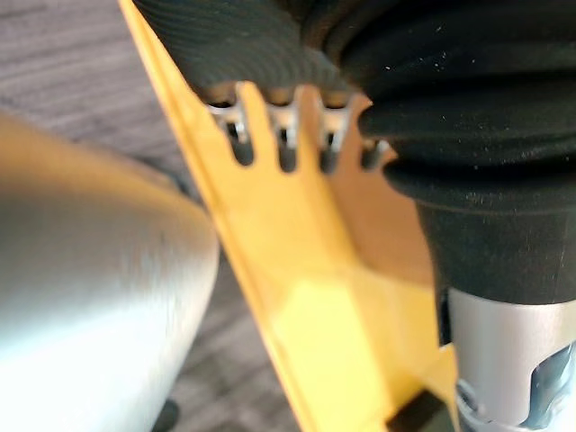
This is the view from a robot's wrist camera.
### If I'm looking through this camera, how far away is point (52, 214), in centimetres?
Maybe 10.2 cm.

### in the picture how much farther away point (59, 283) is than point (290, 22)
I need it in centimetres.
Roughly 2.0 cm.

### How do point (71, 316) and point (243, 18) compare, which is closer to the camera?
The nearer one is point (243, 18).

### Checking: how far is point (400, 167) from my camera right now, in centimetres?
The depth is 7.4 cm.

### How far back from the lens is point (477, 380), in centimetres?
Roughly 7.8 cm.

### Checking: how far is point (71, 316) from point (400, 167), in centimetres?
Best guess: 11.8 cm.

